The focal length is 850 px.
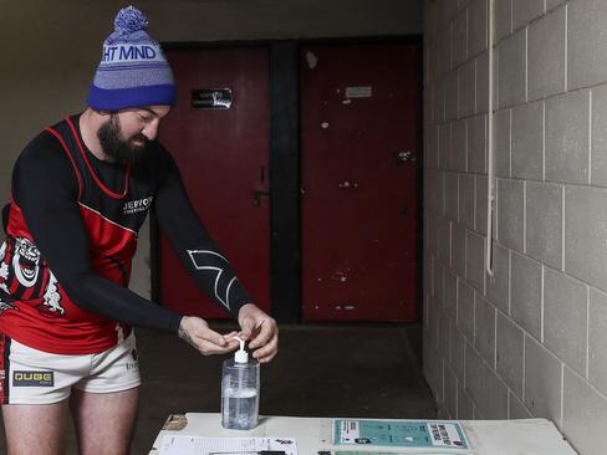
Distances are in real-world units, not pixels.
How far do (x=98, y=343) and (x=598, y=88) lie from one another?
4.44 feet

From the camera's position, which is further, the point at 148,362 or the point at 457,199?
the point at 148,362

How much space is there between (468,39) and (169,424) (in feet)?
6.66

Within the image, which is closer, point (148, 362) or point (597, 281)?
point (597, 281)

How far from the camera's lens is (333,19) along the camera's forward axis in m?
5.79

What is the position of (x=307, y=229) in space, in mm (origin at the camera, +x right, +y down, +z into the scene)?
(30, 13, 6023)

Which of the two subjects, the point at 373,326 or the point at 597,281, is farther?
the point at 373,326

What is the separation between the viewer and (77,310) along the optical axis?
2.12 meters

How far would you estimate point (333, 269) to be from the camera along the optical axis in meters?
6.06

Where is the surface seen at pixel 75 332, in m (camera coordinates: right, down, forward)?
(-0.58, 0.27, 2.15)

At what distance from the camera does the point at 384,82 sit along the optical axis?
19.2 feet

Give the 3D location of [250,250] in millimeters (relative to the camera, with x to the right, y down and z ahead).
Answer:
(-378, 164, 6067)

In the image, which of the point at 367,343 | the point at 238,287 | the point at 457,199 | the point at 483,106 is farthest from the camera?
the point at 367,343

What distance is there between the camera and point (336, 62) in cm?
589

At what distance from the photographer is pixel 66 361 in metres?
2.13

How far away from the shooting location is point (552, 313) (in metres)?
2.12

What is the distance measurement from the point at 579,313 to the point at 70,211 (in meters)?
1.18

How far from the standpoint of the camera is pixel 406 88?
586 centimetres

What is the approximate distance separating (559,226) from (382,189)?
3921 mm

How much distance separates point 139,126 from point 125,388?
0.73 m

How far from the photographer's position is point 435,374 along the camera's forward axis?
13.7 feet

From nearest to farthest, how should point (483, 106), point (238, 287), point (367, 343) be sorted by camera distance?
point (238, 287), point (483, 106), point (367, 343)

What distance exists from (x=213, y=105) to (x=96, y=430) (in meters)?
3.94
